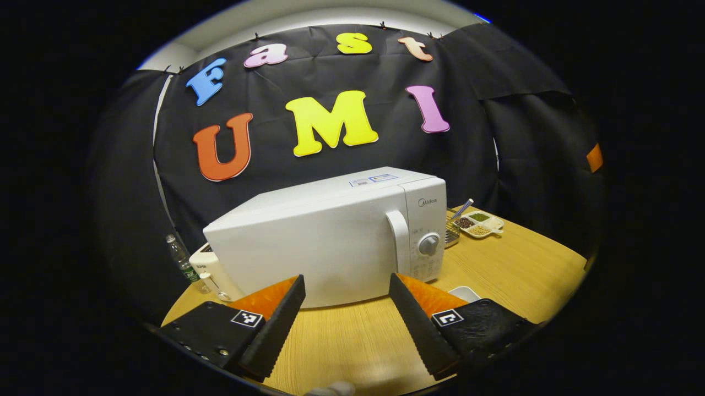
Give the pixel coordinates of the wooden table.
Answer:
(353, 335)

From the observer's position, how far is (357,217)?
222mm

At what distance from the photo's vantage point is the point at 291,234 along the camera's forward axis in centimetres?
22.1

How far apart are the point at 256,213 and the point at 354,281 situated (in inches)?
7.53

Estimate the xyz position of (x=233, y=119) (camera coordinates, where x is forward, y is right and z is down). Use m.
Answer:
(0.525, -0.479, -0.379)

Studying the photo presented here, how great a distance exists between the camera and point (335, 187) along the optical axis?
30.6 cm

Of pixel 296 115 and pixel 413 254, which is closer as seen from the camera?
pixel 413 254

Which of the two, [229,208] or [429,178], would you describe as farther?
[229,208]

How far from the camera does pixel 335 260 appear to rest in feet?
0.784

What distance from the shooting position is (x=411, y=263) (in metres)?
0.253

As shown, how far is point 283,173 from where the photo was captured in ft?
2.041

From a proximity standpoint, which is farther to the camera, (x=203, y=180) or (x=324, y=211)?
(x=203, y=180)

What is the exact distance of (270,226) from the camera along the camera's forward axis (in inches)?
8.46

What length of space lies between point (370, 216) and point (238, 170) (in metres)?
0.590

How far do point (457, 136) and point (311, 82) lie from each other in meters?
0.734

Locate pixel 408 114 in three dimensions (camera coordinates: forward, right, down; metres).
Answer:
(0.663, 0.258, -0.433)

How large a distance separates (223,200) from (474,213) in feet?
3.055

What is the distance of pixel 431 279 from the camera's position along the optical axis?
11.65 inches
